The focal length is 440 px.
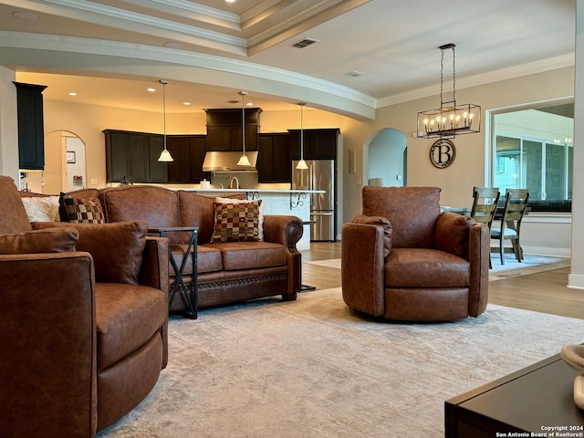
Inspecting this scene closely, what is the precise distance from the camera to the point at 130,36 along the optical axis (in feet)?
17.5

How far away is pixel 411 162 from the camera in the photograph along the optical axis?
8422mm

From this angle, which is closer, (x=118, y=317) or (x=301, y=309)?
(x=118, y=317)

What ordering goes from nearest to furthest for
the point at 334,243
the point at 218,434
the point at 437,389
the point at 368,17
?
1. the point at 218,434
2. the point at 437,389
3. the point at 368,17
4. the point at 334,243

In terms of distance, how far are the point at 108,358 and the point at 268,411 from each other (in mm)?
637

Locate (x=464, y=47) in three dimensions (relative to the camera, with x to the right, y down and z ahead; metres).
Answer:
(2.29, -2.28, 5.91)

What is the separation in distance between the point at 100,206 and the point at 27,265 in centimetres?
200

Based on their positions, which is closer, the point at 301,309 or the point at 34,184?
the point at 301,309

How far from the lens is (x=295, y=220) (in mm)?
3783

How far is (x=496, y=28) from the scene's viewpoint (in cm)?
526

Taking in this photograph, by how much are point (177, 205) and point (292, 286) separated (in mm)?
1180

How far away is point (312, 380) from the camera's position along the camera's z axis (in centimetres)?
201

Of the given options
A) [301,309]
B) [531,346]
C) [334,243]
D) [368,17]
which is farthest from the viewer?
[334,243]

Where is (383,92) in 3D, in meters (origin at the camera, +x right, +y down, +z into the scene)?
(1.72, -2.37, 8.34)

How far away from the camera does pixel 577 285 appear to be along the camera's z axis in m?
4.19

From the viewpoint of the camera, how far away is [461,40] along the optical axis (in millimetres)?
5633

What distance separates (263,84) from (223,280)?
14.3 feet

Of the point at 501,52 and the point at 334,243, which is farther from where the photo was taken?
the point at 334,243

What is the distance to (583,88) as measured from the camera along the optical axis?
13.6ft

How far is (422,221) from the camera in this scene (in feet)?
11.5

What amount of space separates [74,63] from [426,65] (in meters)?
4.86

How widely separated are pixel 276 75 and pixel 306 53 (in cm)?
96

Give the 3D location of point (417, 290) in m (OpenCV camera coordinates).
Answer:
(0.82, 0.47, 2.92)
